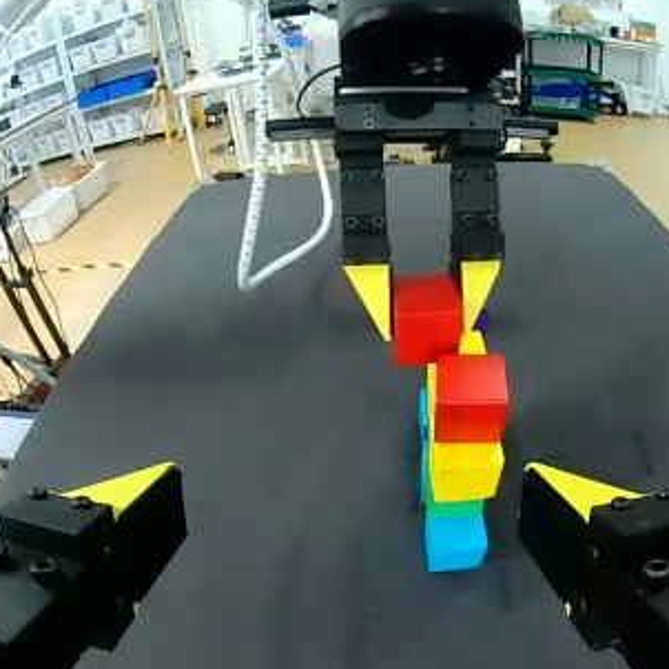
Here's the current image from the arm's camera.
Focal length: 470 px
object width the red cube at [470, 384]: 30 mm
